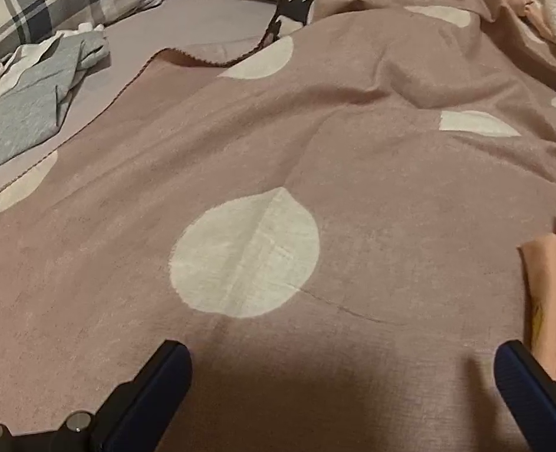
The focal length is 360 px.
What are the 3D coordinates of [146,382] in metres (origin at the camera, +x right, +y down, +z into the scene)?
(-0.037, 0.041, 0.087)

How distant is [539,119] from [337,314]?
0.22 m

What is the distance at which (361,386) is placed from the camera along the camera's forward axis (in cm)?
11.6

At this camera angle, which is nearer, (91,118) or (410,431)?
(410,431)

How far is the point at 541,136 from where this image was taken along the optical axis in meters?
0.21

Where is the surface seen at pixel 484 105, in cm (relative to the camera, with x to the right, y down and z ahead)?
(15.5, -9.6, 23.4)

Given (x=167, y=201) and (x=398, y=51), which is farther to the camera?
(x=398, y=51)

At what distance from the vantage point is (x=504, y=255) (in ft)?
0.49

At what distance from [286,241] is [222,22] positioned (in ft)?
1.13

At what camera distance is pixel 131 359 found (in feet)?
0.41

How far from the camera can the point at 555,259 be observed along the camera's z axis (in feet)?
0.42

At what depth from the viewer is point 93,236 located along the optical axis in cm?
16.6

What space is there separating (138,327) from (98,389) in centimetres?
3.1

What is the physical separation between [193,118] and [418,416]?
196mm

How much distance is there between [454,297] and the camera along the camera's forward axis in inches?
5.34

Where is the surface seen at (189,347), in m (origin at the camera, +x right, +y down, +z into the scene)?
(-0.035, 0.045, 0.129)

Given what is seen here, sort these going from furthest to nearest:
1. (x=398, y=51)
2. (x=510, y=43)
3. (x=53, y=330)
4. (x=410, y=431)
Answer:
(x=510, y=43)
(x=398, y=51)
(x=53, y=330)
(x=410, y=431)

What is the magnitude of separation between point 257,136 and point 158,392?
0.15m

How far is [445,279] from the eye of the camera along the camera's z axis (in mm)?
142

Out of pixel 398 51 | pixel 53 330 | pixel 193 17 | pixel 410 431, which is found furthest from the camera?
pixel 193 17

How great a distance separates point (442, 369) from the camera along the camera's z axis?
0.380 feet

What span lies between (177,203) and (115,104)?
0.14 m

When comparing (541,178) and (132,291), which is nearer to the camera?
(132,291)
